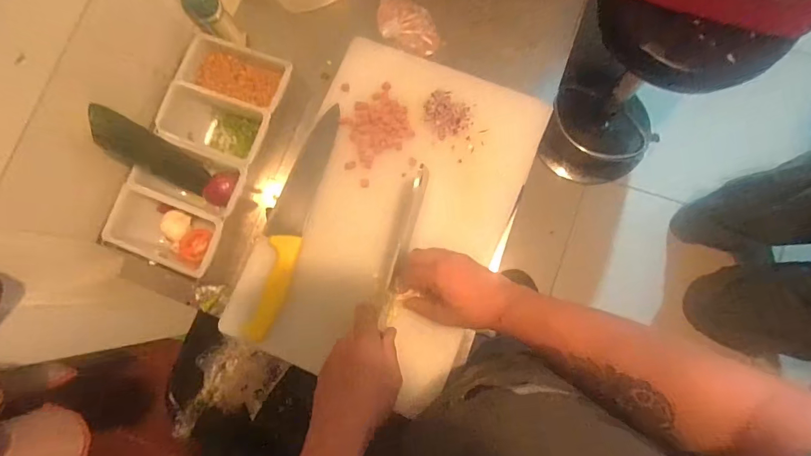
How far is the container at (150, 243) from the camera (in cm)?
51.7
